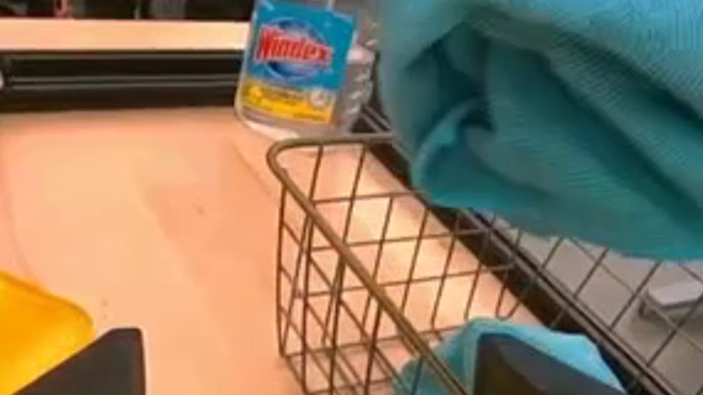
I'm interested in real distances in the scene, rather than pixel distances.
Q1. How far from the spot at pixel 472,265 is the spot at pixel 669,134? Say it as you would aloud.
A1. thirty-six centimetres

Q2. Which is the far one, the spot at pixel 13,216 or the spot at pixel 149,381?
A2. the spot at pixel 13,216

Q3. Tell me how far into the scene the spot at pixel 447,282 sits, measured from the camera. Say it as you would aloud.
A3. fifty-three centimetres

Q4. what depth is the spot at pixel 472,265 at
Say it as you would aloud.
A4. fifty-six centimetres

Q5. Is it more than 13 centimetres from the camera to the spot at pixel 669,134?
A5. yes

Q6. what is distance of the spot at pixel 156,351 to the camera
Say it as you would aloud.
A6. forty-one centimetres

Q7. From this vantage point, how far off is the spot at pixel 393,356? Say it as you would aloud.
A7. forty-six centimetres

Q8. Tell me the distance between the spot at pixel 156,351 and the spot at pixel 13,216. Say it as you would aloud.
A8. fourteen centimetres

